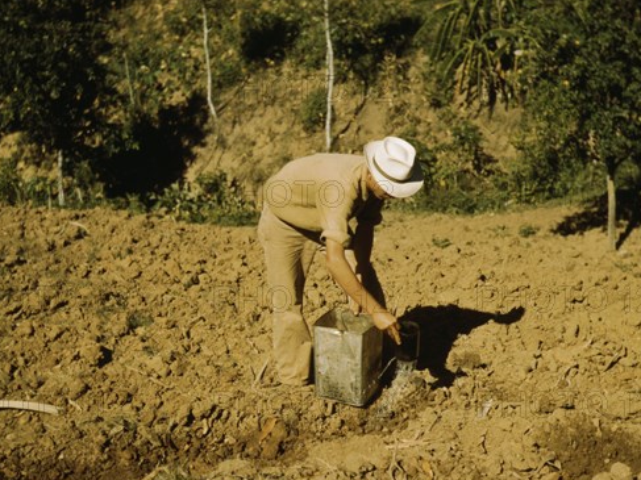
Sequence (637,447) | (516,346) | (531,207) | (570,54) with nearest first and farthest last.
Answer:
(637,447), (516,346), (570,54), (531,207)

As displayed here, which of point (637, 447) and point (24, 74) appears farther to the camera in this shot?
point (24, 74)

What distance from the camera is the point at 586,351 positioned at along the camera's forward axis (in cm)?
500

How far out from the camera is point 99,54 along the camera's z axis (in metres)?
12.7

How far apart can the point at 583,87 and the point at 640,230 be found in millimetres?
1863

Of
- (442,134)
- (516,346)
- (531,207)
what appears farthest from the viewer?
(442,134)

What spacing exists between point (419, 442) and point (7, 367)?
2.79 m

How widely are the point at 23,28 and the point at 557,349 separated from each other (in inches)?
283

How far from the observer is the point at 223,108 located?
37.1 feet

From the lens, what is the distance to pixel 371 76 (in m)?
10.9

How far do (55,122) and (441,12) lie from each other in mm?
5612

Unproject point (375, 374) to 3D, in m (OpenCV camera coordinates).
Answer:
(0.34, 0.81, 4.36)

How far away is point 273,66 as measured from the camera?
11.4 m

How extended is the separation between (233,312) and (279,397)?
1.33 metres

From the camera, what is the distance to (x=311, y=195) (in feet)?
13.4

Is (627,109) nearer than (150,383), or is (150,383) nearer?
(150,383)

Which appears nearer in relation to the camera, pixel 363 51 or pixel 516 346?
pixel 516 346

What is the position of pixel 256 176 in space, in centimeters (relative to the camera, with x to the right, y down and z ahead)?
(-90, -89, 1014)

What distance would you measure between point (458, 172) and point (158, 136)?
479 centimetres

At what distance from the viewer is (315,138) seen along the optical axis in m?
10.4

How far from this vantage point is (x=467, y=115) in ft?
33.6

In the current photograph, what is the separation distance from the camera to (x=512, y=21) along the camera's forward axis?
395 inches

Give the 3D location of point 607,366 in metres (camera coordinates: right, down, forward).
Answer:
(1.98, 0.87, 4.92)
